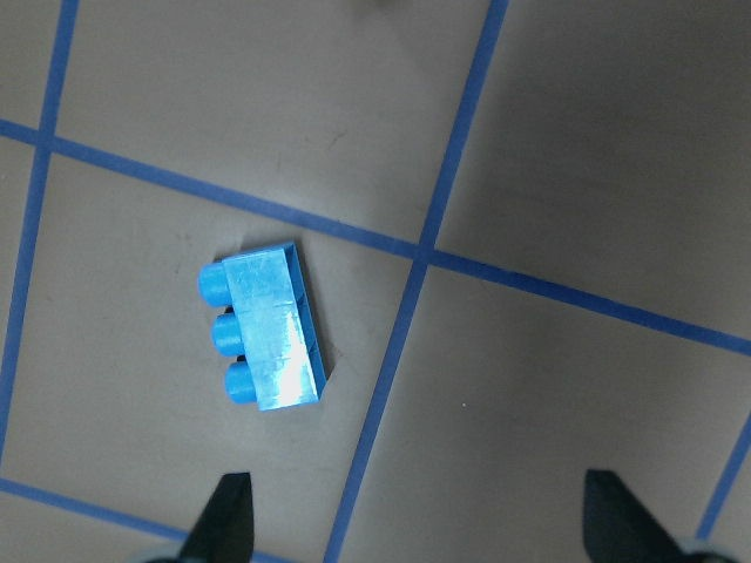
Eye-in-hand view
Set the gripper width for the block at x=266, y=327: how wide is it?
A. 5.9 centimetres B. 12.0 centimetres

A.

How much does the block at x=266, y=327 measure along its longest side?
A. 4.9 centimetres B. 9.5 centimetres

B.

